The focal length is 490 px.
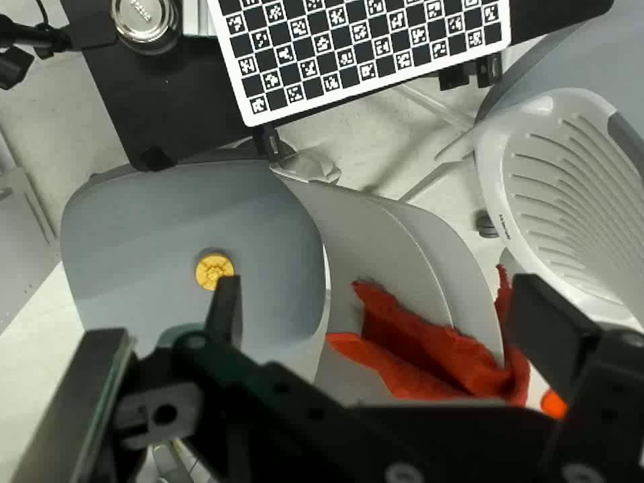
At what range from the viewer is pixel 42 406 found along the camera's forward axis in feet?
4.734

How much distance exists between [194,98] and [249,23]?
155 millimetres

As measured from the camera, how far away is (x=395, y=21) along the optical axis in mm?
554

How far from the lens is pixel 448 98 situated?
138.9 centimetres

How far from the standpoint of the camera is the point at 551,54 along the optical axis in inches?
33.80

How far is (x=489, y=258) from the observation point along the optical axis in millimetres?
1569

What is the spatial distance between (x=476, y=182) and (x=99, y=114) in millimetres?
1066

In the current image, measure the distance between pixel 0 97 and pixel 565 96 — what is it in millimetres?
1222

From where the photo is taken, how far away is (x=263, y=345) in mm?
1012

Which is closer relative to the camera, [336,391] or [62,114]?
[336,391]

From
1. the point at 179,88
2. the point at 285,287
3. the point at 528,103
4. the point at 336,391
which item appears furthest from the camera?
the point at 285,287

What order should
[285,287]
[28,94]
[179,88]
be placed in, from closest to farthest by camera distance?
[179,88], [285,287], [28,94]

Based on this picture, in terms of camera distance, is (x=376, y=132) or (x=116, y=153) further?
(x=376, y=132)

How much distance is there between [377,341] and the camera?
2.435 ft

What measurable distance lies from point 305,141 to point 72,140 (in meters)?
0.612

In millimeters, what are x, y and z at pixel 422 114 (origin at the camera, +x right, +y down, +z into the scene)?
(284, -363, 1425)

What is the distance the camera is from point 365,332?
76.8 centimetres

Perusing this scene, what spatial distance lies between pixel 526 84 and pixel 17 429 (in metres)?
1.642

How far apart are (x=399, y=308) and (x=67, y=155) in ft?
3.300

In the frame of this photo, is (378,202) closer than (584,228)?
Yes

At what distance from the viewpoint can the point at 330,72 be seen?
557 millimetres

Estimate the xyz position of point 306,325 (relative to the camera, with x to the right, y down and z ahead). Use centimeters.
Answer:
(-3.4, 17.6, 102.7)

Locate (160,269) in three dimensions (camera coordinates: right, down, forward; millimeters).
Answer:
(-309, 53, 922)
